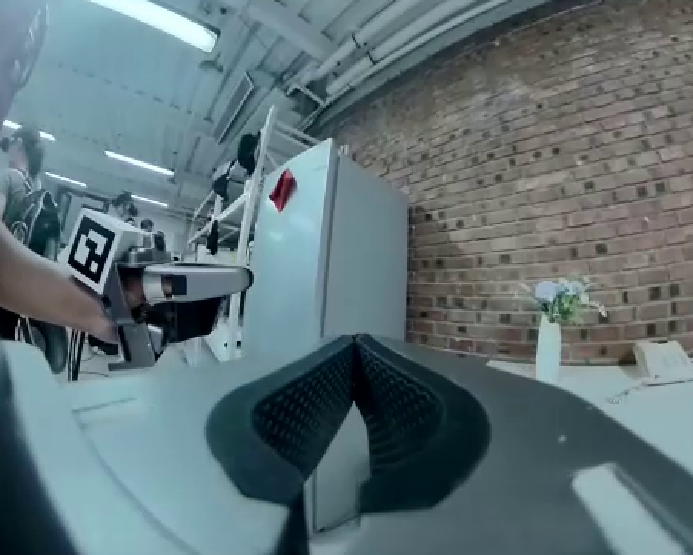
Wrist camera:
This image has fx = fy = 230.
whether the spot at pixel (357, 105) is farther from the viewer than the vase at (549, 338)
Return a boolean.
true
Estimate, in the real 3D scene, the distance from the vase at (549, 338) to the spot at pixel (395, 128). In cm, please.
132.9
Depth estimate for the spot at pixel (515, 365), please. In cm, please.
74.3
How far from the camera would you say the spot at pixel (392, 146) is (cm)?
123.9
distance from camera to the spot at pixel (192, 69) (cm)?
144.3
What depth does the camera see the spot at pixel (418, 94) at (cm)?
109.6
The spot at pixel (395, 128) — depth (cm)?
122.3
